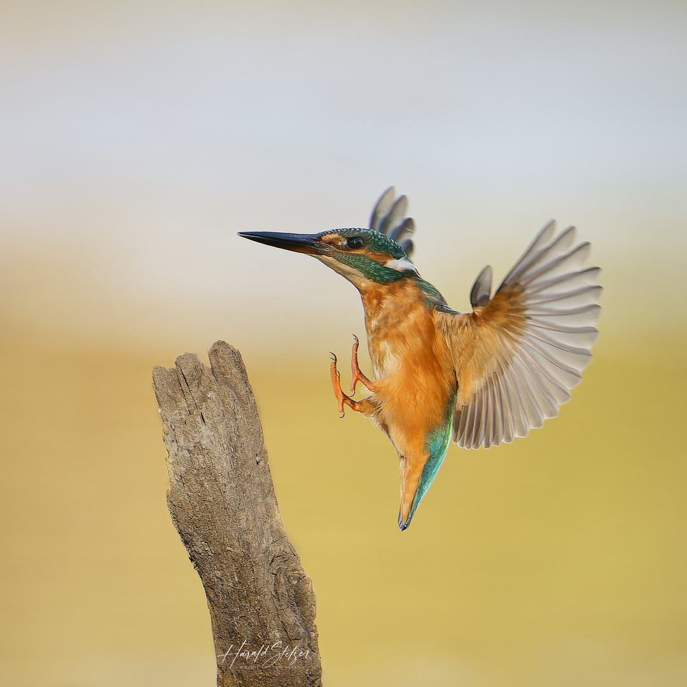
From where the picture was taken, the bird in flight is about 15.5 inches away.
